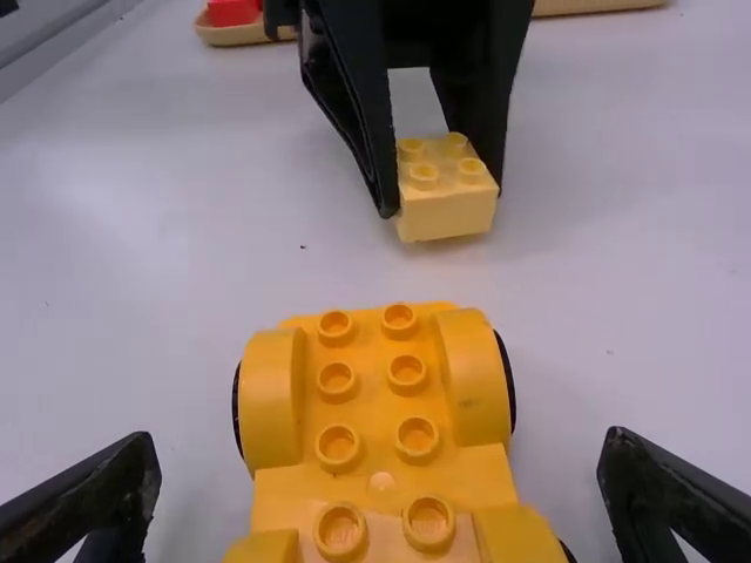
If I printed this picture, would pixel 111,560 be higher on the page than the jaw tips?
No
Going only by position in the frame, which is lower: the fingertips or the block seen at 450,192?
The fingertips
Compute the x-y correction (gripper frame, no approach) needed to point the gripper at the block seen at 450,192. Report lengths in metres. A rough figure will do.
Right by 0.02 metres, up by 0.03 metres
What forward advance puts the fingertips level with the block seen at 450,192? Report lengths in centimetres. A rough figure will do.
Around 8 centimetres
